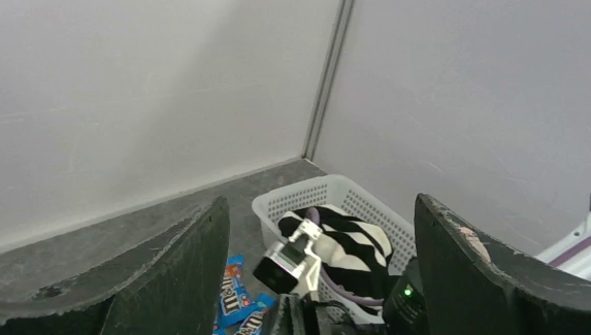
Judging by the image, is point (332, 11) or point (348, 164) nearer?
point (332, 11)

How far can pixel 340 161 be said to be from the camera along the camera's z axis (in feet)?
4.008

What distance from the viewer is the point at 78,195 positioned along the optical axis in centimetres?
86.5

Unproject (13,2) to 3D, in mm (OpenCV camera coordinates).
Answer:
(-394, -232, 639)

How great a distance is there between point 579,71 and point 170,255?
2.834 feet

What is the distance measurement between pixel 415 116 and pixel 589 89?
0.365 metres

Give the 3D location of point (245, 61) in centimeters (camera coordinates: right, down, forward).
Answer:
(-10.7, -23.3, 97.5)

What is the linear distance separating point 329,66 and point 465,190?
46.2 centimetres

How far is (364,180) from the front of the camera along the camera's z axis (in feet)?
3.858

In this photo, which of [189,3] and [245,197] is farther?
[245,197]

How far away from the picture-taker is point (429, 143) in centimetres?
100.9

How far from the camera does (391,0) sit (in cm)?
98.8

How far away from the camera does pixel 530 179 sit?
2.823 ft

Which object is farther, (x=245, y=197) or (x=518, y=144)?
(x=245, y=197)

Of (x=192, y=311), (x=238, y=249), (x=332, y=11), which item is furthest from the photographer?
(x=332, y=11)

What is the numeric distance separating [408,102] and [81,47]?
26.59 inches

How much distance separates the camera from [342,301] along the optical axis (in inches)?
27.94

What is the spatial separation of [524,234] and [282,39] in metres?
0.673

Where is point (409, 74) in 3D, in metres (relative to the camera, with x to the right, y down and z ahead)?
(0.263, -0.213, 1.001)

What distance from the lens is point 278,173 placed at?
116.5 centimetres

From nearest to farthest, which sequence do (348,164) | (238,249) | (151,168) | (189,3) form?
(189,3), (238,249), (151,168), (348,164)

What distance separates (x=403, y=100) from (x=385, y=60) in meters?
0.106

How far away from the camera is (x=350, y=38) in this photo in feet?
3.604
